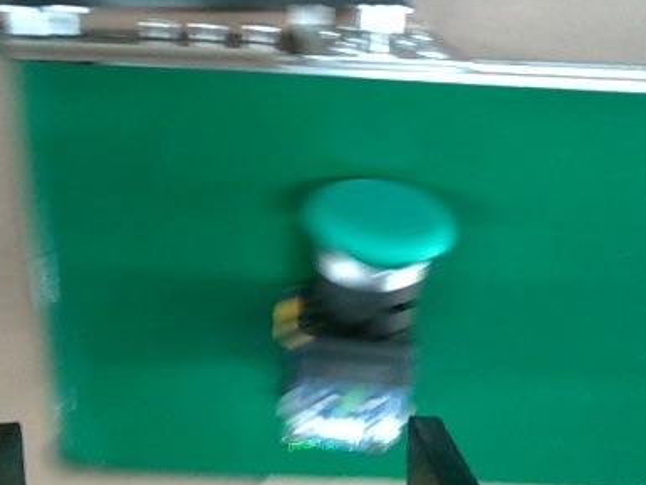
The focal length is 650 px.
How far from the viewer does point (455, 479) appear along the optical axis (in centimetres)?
12.7

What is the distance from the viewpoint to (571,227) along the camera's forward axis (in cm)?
20.2

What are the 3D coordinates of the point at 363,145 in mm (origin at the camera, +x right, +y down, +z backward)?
(11, -28, -187)

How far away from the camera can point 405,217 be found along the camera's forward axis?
0.191m

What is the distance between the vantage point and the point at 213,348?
0.710 feet

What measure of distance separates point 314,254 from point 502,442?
0.098m

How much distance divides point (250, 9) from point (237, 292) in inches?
3.45

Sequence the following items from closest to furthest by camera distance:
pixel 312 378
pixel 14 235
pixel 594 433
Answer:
pixel 312 378 < pixel 594 433 < pixel 14 235

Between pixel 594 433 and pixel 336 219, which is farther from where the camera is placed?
pixel 594 433

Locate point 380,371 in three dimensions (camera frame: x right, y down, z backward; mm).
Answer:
(17, 38, -202)

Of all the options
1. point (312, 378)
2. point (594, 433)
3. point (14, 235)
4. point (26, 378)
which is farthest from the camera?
point (26, 378)

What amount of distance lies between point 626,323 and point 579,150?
0.063 metres

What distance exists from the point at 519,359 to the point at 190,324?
0.108 meters

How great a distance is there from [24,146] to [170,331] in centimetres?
7.5

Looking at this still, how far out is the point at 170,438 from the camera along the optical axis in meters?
0.232

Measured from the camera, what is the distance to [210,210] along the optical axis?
195 millimetres

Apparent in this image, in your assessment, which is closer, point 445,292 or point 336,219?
point 336,219

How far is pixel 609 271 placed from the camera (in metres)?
0.210

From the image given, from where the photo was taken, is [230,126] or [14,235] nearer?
[230,126]

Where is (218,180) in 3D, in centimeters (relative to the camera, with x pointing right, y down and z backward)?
(-3.1, -1.8, -19.0)

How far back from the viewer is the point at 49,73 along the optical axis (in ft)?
0.570

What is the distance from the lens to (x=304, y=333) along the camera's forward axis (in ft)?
0.661
